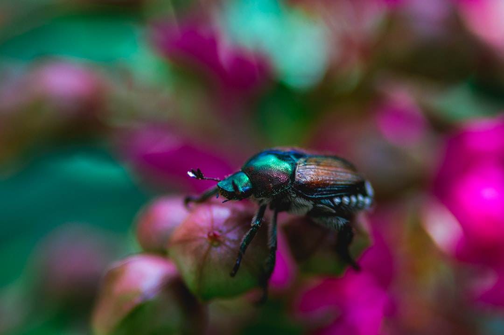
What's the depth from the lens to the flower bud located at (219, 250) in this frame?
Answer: 2.3 in
